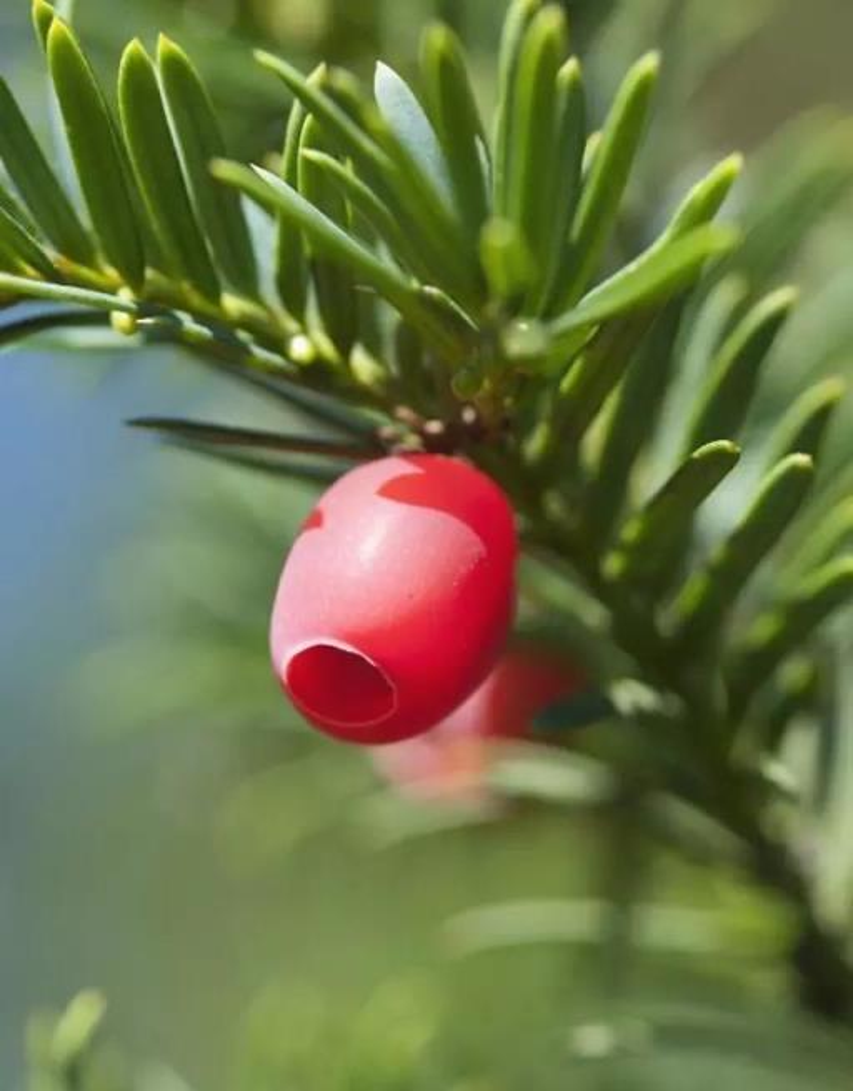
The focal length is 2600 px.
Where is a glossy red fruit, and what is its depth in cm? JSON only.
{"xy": [394, 598], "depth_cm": 10.1}
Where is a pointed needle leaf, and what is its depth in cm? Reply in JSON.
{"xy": [97, 155], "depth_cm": 10.3}
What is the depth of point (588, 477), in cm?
11.8
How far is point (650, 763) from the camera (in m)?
0.126
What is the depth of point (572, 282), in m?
0.100
